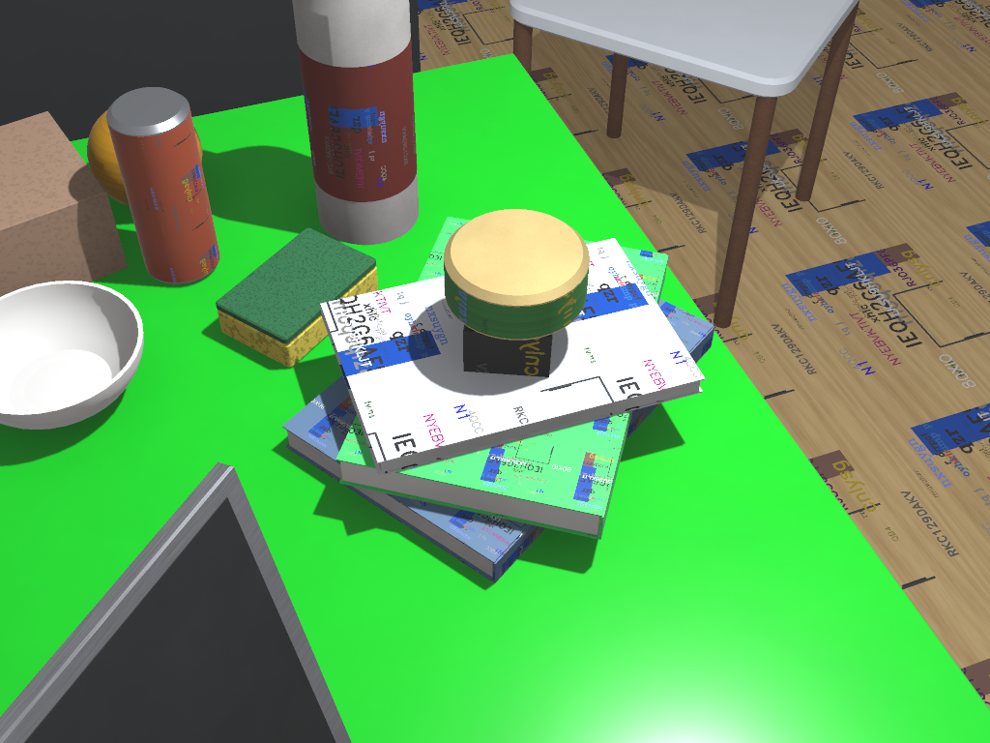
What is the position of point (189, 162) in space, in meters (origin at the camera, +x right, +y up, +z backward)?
(-0.202, 0.138, -0.792)

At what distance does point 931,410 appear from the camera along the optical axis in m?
1.813

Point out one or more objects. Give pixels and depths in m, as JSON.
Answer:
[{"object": "can", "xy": [515, 274], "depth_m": 0.681}]

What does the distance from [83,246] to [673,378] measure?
0.419 metres

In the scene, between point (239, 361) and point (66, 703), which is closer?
point (66, 703)

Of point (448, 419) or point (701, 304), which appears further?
point (701, 304)

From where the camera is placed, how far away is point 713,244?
207.8 cm

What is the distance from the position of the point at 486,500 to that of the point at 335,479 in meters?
0.105

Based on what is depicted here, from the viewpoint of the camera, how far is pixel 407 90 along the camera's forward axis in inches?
32.29

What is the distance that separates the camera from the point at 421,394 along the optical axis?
71.0 cm

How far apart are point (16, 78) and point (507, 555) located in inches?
34.37

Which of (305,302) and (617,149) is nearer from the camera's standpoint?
(305,302)

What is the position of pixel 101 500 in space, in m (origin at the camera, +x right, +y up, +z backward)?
(-0.237, -0.078, -0.722)

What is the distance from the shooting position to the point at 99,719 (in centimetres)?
42.3

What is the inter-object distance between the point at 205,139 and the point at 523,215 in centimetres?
37.5

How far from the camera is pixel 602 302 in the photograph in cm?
76.7

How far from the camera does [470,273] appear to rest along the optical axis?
0.682 meters

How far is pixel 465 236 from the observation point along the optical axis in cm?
70.4
